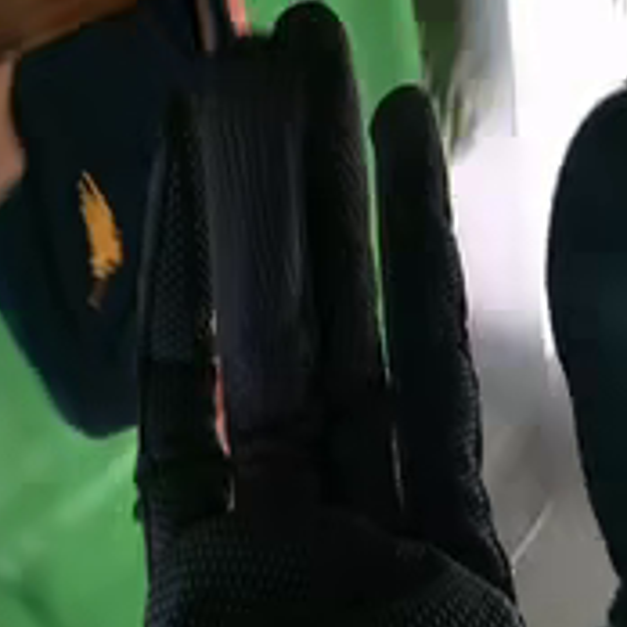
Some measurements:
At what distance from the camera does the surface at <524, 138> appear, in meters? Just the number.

2.415

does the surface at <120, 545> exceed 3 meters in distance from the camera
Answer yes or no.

No.

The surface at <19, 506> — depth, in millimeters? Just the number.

1143

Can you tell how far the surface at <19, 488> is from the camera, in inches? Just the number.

44.8

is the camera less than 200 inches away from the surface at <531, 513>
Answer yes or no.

Yes.

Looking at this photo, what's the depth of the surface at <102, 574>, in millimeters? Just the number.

1237

